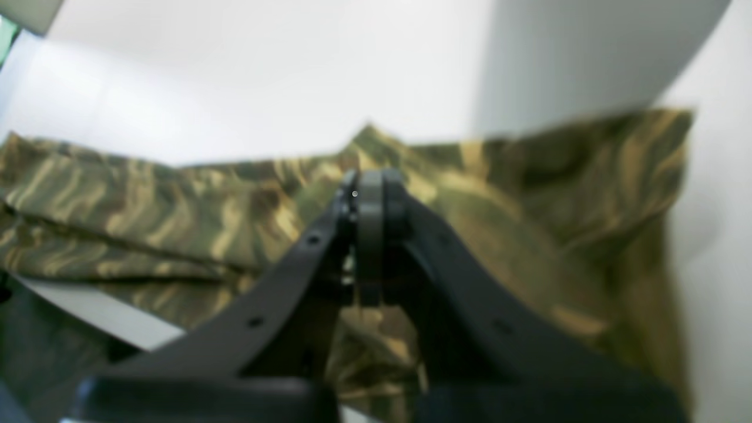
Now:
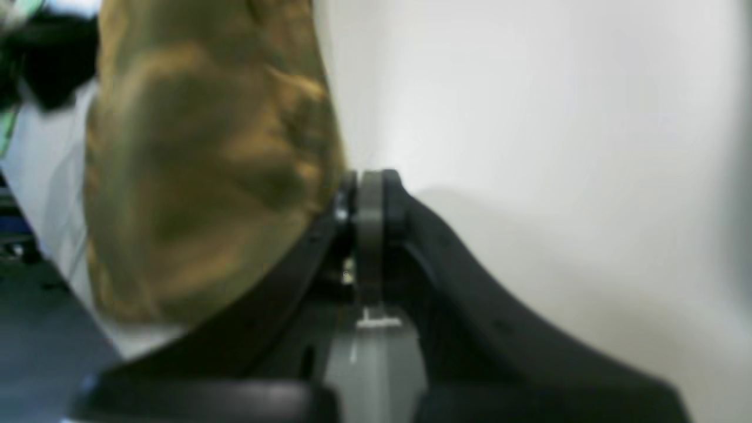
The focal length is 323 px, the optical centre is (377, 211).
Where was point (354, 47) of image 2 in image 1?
[315, 97]
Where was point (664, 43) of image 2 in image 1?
[444, 96]
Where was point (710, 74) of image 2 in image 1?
[458, 106]
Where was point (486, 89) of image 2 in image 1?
[381, 114]
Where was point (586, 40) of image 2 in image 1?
[418, 95]
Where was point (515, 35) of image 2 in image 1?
[392, 92]
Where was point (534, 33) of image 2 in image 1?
[399, 91]
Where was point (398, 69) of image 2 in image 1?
[339, 107]
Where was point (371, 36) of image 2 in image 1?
[324, 92]
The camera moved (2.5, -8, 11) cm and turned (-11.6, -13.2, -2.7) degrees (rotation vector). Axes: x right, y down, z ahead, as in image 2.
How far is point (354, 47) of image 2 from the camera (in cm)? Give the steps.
Match in image 1: (315, 97)
Lens distortion: small
Without the rotation = (315, 97) rotated by (11.6, 13.2, 2.7) degrees = (396, 18)
Disparity in x = 396 − 354 = 42 px
Pixels from centre = 396 − 377 = 19 px
Depth = (focal length × move right − pixels from centre × move ahead) / disparity = (323 × 2.5 − 19 × 11) / 42 = (807.5 − 209) / 42 = 598.5 / 42 = 14.2 cm
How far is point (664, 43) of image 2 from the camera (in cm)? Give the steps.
Match in image 1: (444, 96)
Lens distortion: small
Without the rotation = (444, 96) rotated by (11.6, 13.2, 2.7) degrees = (548, 7)
Disparity in x = 548 − 664 = -116 px
Pixels from centre = 548 − 377 = 171 px
Depth = (focal length × move right − pixels from centre × move ahead) / disparity = (323 × 2.5 − 171 × 11) / (-116) = (807.5 − 1881) / (-116) = -1073.5 / (-116) = 9.3 cm
